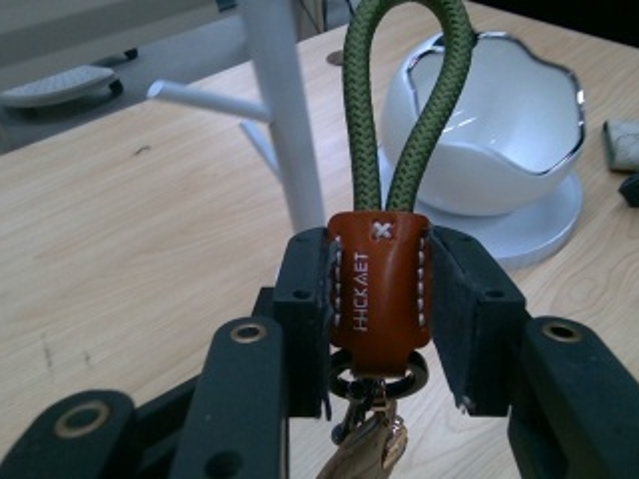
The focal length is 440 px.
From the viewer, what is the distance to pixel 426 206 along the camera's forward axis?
0.315 m

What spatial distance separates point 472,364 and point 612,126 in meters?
0.371

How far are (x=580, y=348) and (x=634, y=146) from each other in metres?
0.348

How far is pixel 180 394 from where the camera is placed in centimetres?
7.2

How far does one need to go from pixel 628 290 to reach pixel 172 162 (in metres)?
0.378

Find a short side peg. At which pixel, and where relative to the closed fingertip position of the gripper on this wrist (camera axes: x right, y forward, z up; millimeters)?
(202, 98), offset (-57, 49, 60)

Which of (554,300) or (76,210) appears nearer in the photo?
(554,300)

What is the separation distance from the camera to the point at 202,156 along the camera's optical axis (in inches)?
16.18

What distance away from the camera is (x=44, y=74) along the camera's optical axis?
143.3cm

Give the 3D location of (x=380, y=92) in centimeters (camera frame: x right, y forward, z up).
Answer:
(6.7, 47.1, 16.0)

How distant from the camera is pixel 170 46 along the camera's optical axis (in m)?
2.360

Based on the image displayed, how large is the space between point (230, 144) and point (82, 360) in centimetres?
23.2

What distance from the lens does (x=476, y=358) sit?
7.7 cm

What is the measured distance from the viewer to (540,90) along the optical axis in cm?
30.1

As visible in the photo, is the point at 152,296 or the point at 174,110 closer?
the point at 152,296

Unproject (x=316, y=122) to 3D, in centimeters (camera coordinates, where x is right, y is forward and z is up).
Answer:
(-0.3, 44.0, 11.8)

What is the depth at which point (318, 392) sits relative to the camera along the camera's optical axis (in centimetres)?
7.9

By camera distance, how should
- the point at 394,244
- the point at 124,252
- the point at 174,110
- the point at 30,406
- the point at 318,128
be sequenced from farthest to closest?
1. the point at 174,110
2. the point at 318,128
3. the point at 124,252
4. the point at 30,406
5. the point at 394,244
